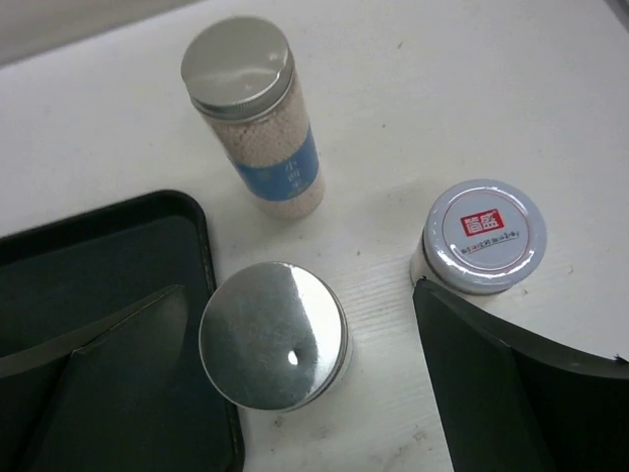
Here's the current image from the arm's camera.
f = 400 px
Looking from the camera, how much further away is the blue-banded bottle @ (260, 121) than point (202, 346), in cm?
5.4
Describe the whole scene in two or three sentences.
Three lidded containers stand on a white surface: a tall clear one with pale granules and a blue band, one with a plain shiny silver lid, and one with a grey lid bearing a red mark. A dark tray lies on the left. Two black gripper fingers reach in from the lower left and lower right.
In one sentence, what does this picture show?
It shows a view from above of three lidded containers and a dark tray on a white surface, with a black gripper's fingers at the edges.
